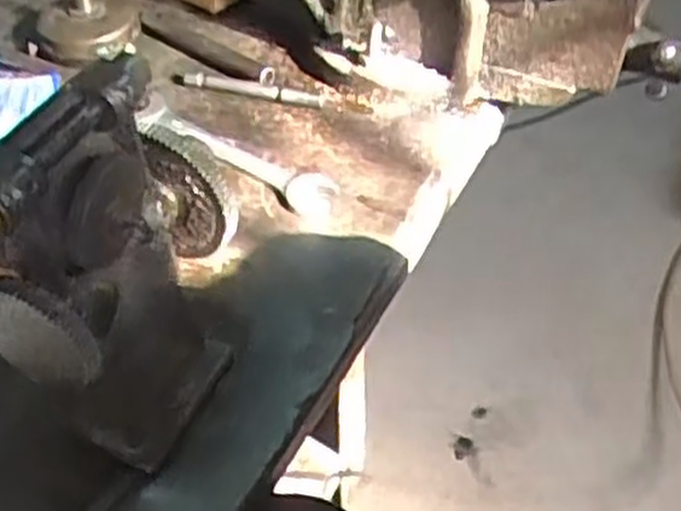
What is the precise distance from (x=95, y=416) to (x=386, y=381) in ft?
2.444

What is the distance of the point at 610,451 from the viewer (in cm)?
115.1

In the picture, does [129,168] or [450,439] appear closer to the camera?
[129,168]

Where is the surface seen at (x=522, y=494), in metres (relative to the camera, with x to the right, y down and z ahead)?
(0.219, 0.288, 1.114)

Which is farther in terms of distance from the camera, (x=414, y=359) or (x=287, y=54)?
(x=414, y=359)

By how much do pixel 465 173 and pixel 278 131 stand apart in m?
0.137

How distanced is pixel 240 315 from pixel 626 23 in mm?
314

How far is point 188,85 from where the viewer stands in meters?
0.667

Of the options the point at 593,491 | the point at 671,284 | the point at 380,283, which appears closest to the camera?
the point at 380,283

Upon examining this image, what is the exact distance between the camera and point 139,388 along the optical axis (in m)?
0.453

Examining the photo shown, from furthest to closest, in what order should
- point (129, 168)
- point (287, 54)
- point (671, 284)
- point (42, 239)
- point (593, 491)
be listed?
1. point (671, 284)
2. point (593, 491)
3. point (287, 54)
4. point (129, 168)
5. point (42, 239)

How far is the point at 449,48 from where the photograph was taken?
2.069 feet

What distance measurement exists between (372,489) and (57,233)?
0.811 metres

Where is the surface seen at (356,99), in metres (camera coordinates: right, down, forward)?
(0.012, -0.113, 0.654)

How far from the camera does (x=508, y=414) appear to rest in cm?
117.8

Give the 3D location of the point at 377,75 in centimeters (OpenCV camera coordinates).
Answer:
(2.6, -12.9, 64.7)

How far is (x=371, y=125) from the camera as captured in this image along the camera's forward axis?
642 mm

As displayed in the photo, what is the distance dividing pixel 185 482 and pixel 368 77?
1.078 feet

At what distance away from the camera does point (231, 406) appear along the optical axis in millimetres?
470

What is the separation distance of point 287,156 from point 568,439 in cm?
70.1

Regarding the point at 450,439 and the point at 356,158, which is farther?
the point at 450,439

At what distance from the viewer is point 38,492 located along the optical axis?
16.98 inches

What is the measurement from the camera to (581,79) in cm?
62.2
